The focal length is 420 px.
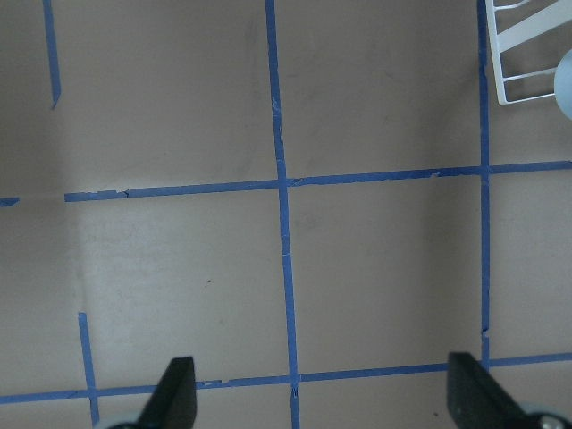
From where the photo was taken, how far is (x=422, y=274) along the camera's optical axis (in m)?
0.499

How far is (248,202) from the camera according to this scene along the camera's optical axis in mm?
483

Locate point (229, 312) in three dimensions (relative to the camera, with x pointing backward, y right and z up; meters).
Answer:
(-0.498, -0.070, -0.117)

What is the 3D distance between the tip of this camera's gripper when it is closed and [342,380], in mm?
385

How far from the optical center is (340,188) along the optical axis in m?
0.484

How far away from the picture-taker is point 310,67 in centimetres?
46.8

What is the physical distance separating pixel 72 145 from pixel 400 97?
1.234ft

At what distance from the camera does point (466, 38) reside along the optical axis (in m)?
0.469

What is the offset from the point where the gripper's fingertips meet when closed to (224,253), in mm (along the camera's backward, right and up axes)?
(-329, -86, 12)

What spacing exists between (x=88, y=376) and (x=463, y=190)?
1.644 feet

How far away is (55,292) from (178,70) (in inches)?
11.65

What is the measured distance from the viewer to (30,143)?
18.43 inches

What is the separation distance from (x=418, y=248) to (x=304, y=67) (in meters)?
0.249

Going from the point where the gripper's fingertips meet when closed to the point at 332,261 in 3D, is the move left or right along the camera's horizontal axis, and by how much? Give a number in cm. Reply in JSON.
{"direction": "right", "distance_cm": 4.2}

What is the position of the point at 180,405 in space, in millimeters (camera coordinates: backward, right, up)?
(-127, -33, -58)

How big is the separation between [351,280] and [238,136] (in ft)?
0.707

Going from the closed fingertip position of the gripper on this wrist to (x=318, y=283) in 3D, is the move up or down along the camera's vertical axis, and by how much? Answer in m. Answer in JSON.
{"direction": "down", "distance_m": 0.025}

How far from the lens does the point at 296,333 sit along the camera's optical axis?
19.82 inches

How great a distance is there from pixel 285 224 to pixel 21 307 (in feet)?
1.072

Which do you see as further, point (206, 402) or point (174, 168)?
point (206, 402)

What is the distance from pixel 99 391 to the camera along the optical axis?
0.504 m

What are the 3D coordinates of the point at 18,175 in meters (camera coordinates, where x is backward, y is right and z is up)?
(-0.472, -0.307, 0.044)

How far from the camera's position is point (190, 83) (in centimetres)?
46.6
